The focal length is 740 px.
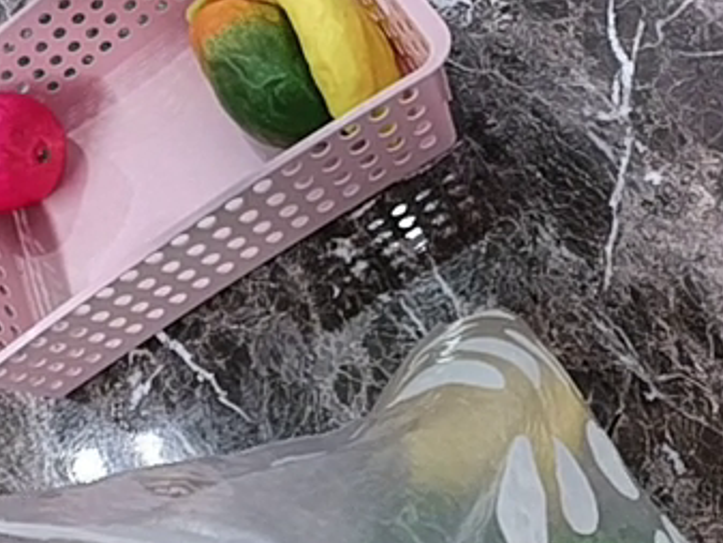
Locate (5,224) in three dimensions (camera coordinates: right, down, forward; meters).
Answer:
(-0.230, -0.034, 0.438)

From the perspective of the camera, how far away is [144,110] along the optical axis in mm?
443

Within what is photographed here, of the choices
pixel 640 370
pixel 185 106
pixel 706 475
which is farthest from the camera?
pixel 185 106

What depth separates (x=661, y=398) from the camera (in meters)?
0.31

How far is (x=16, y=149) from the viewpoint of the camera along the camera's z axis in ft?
1.29

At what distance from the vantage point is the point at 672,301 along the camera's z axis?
320 mm

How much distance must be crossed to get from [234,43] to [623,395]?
260 millimetres

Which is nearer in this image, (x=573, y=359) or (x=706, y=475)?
(x=706, y=475)

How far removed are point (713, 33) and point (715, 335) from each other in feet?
0.56

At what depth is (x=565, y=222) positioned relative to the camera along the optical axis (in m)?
0.35

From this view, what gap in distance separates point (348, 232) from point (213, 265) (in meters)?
0.07

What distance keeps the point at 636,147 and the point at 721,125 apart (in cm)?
4.8

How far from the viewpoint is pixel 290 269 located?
0.38 meters

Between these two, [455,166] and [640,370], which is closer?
[640,370]

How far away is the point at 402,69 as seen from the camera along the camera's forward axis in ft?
1.28

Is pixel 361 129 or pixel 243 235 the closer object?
pixel 361 129

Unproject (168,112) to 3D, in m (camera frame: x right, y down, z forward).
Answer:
(-0.119, -0.099, 0.437)

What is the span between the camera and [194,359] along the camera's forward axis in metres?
0.38

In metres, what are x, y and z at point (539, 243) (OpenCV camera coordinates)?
(0.086, -0.014, 0.348)

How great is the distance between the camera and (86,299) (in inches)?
12.42

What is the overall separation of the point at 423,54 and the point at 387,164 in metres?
0.06

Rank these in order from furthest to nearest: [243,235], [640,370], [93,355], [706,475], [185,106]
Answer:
[185,106] > [93,355] > [243,235] > [640,370] > [706,475]

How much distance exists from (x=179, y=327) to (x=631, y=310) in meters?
0.23
